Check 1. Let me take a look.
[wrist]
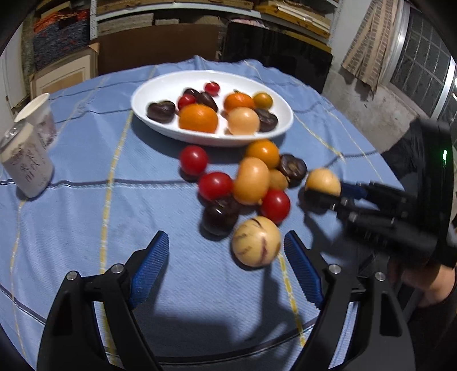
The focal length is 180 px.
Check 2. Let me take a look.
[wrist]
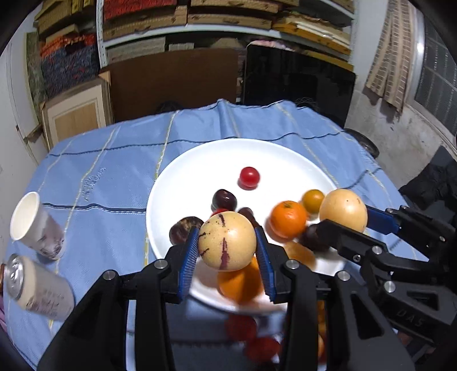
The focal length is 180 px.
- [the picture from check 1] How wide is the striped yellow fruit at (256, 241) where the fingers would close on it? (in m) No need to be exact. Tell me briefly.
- About 0.04 m.
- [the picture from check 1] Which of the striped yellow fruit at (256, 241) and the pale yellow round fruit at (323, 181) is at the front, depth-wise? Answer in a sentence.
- The striped yellow fruit is closer.
